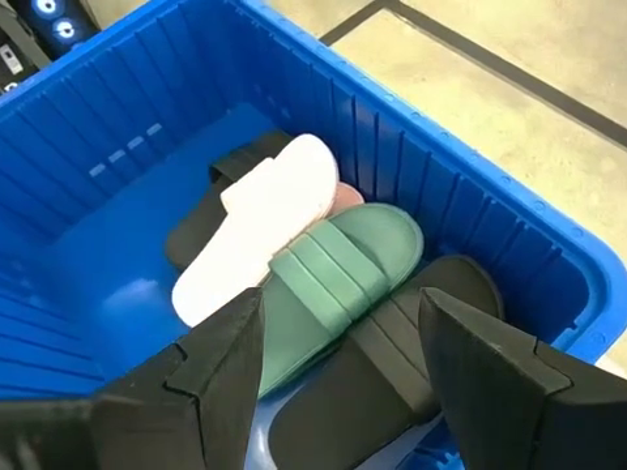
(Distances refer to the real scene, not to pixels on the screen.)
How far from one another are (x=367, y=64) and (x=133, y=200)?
149.8cm

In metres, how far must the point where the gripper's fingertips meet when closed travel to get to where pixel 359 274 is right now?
0.28

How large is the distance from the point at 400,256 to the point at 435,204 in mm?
63

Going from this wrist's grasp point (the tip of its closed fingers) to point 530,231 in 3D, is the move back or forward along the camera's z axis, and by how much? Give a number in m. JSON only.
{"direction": "forward", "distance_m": 0.217}

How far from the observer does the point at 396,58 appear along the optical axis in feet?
6.04

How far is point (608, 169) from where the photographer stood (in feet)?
4.85

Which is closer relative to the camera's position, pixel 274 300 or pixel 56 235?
pixel 274 300

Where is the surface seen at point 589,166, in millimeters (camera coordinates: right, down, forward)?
(974, -242, 1490)

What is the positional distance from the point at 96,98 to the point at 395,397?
1.567 feet

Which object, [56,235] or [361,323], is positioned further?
[56,235]

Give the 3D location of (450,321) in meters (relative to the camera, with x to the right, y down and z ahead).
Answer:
(0.028, 0.018, 0.089)

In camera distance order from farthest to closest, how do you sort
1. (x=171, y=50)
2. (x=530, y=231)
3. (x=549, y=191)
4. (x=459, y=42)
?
(x=459, y=42), (x=549, y=191), (x=171, y=50), (x=530, y=231)

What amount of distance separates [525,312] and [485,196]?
11.9cm

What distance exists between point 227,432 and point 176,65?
57.2 centimetres

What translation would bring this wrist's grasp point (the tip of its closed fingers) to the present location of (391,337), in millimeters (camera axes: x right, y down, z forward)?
(56, 70, 254)

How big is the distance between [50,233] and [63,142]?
144 mm

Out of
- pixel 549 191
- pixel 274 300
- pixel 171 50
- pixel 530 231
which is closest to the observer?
pixel 530 231

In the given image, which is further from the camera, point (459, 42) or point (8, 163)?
point (459, 42)

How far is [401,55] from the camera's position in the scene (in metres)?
1.84

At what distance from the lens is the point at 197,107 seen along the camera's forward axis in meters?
0.62

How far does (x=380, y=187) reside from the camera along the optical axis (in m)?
0.48

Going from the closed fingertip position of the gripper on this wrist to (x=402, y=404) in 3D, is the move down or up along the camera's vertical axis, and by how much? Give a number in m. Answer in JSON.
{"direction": "down", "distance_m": 0.121}

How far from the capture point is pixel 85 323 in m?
0.55

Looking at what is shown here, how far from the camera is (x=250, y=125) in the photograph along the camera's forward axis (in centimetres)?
64.7

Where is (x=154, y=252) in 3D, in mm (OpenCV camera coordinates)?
(-216, 24, 576)

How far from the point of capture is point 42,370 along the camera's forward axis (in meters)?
0.42

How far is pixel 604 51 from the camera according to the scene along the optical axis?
5.570 feet
